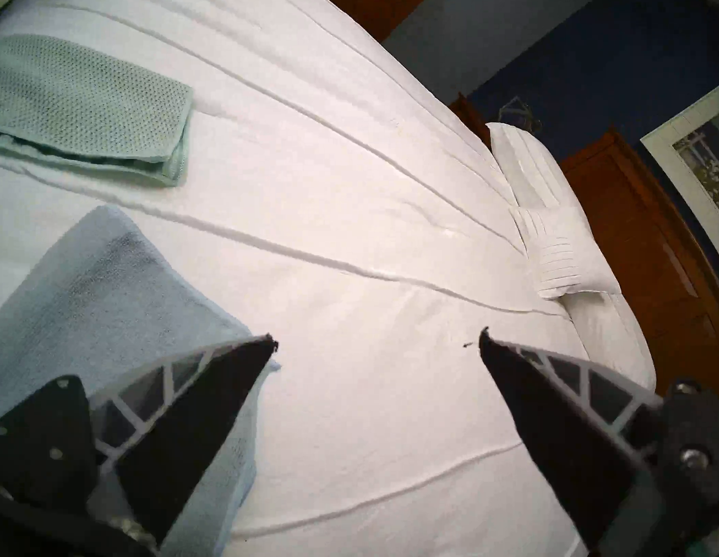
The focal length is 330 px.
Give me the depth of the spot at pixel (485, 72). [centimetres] 234.1 centimetres.
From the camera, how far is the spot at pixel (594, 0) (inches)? 71.6 inches.
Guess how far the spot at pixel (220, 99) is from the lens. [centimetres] 33.5 centimetres.
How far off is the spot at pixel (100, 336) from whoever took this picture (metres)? 0.163 metres.
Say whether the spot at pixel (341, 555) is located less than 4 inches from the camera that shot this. No.
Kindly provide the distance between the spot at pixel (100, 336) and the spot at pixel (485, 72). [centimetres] 295.4 centimetres.
